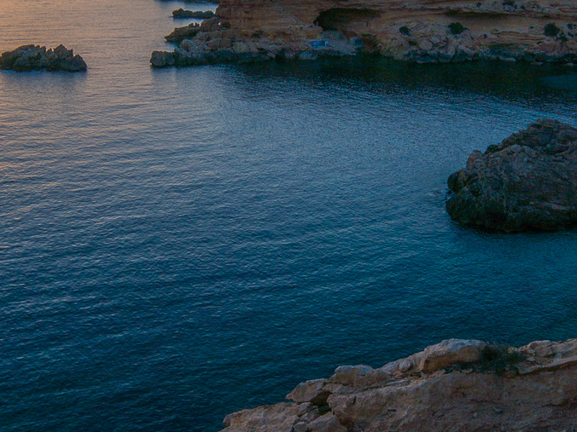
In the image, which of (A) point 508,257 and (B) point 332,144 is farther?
(B) point 332,144

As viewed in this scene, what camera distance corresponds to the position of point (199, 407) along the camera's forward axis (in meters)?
28.9

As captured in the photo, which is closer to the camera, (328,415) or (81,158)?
(328,415)

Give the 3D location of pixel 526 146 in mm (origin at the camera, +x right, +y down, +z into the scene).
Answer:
(18483, -5511, 53583)

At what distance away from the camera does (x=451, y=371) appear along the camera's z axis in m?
23.7

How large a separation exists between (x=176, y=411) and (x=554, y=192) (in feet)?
107

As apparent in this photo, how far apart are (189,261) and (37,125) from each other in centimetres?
3577

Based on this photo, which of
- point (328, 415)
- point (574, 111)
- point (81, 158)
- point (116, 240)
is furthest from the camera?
point (574, 111)

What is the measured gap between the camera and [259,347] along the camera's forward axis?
108ft

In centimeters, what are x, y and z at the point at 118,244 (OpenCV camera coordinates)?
(-1066, 170, 4178)

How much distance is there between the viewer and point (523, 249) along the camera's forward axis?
4439 cm

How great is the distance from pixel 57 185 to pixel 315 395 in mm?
33316

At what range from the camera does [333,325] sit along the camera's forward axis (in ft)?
113

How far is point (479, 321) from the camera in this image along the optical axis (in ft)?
116

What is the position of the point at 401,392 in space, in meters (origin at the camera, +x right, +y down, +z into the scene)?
(3.72, 5.84, 23.20)

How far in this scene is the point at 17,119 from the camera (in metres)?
69.2

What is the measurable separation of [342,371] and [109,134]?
46.0 m

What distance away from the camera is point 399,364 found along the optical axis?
25171 mm

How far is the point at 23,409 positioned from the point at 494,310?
77.4ft

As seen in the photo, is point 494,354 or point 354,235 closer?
point 494,354

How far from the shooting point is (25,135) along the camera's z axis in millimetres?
63826

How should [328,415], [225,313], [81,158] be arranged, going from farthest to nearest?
[81,158] → [225,313] → [328,415]

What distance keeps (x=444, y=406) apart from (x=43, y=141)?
5014 cm
